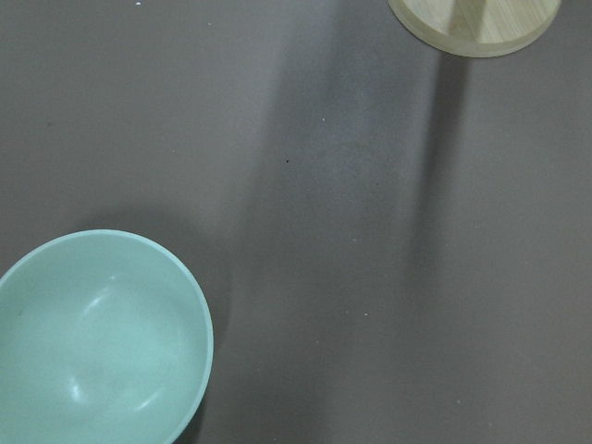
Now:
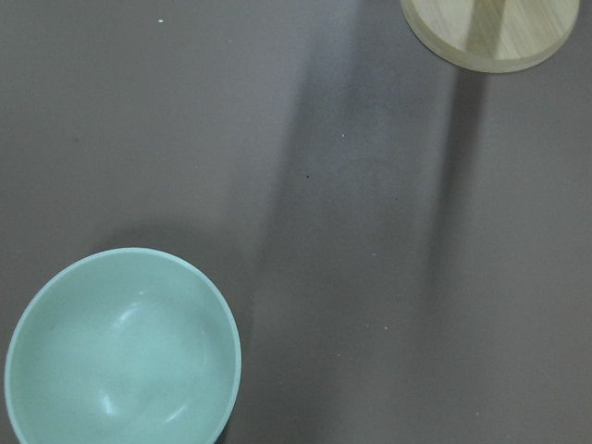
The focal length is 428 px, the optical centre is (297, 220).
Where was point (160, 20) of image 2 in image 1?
[138, 3]
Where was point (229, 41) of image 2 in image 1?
[209, 23]
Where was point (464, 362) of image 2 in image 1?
[445, 348]
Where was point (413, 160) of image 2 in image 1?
[394, 145]
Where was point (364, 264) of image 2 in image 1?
[344, 249]
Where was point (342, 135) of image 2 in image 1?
[323, 119]
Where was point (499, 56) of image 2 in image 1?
[481, 40]
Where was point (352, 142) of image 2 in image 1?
[333, 127]
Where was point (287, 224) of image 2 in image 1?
[265, 209]
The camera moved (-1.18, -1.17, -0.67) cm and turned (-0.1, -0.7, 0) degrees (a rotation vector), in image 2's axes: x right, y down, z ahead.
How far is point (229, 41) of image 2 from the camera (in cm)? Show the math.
Match in image 1: (209, 23)
Lens distortion: small
Corrected for the turn = (209, 23) rotated by (0.1, 0.7, 0) degrees = (214, 23)
Disparity in y = 23 - 41 = -18 px
Pixels from centre = 23 - 220 = -197 px
Depth = (focal length · move down - pixels from centre · move ahead) / disparity = (428 · (-1.17) - (-197) · (-0.67)) / (-18) = (-500.76 - 131.99) / (-18) = -632.75 / (-18) = 35.2 cm
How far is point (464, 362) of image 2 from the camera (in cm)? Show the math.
Match in image 1: (445, 348)
Lens distortion: small
Corrected for the turn = (445, 348) rotated by (0.1, 0.7, 0) degrees = (451, 348)
Disparity in y = 348 - 362 = -14 px
Pixels from centre = 348 - 220 = 128 px
Depth = (focal length · move down - pixels from centre · move ahead) / disparity = (428 · (-1.17) - 128 · (-0.67)) / (-14) = (-500.76 - (-85.76)) / (-14) = -415 / (-14) = 29.6 cm
